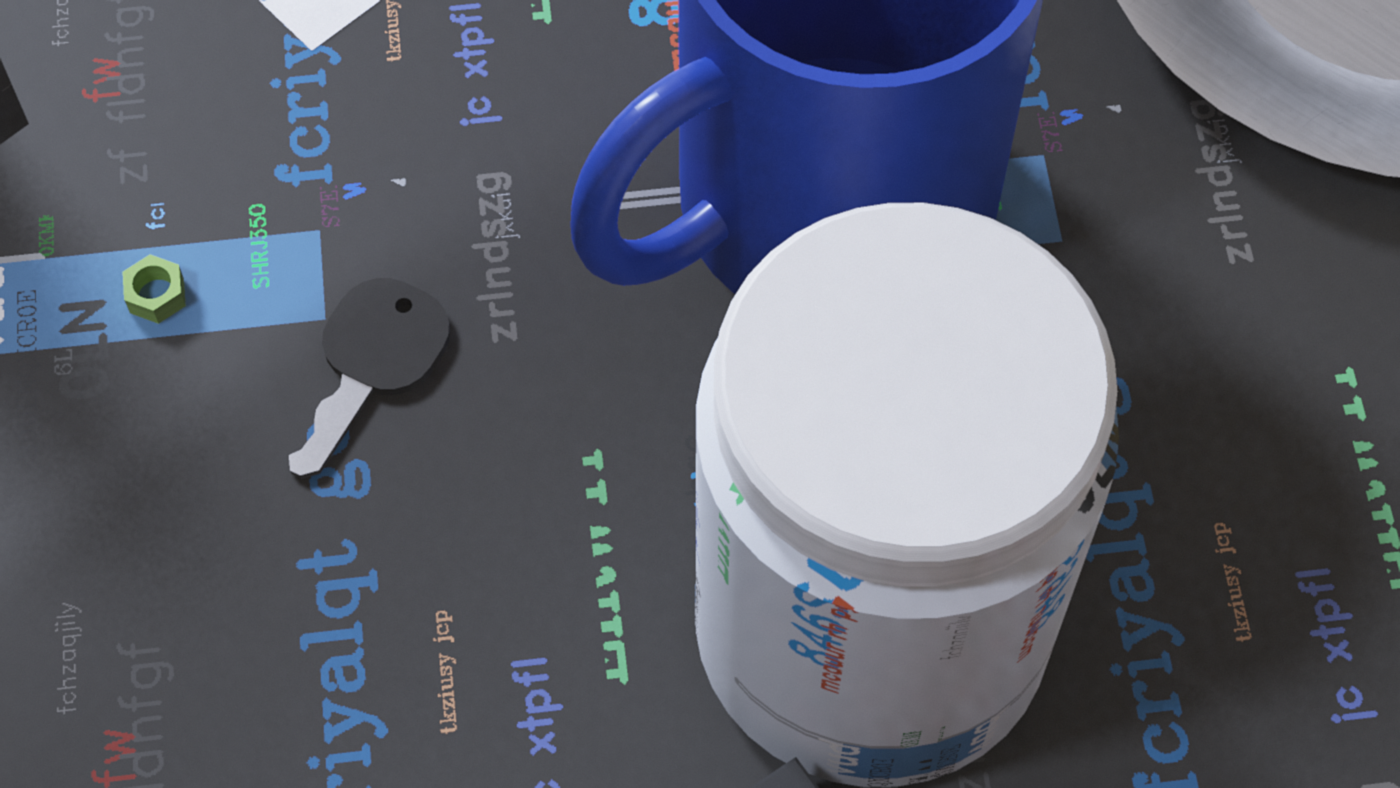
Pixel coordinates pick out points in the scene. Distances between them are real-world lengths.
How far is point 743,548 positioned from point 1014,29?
122 millimetres

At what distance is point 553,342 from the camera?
22.43 inches

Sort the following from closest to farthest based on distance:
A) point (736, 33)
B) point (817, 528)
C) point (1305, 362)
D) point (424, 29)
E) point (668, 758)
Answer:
point (817, 528) → point (736, 33) → point (668, 758) → point (1305, 362) → point (424, 29)

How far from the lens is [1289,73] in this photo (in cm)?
59.1

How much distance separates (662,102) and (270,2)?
156 millimetres

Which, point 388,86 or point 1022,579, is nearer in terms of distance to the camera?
point 1022,579

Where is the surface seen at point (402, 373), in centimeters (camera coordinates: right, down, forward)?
(-6.7, -0.5, 56.2)

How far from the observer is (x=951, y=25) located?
0.570 metres

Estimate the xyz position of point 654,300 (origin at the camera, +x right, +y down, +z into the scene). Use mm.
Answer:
(-10, -22, 575)

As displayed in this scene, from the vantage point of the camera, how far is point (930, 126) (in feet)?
1.638

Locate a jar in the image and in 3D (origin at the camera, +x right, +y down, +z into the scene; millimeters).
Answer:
[896, 488], at (33, 16, 421)

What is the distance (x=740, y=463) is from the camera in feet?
1.394

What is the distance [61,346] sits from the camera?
569mm

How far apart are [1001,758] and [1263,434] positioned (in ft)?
0.323

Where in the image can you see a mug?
(809, 125)

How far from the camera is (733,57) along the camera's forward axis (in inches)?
19.39

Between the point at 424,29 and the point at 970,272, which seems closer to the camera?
the point at 970,272

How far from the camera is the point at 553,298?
0.575m

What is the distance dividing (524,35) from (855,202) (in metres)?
0.124
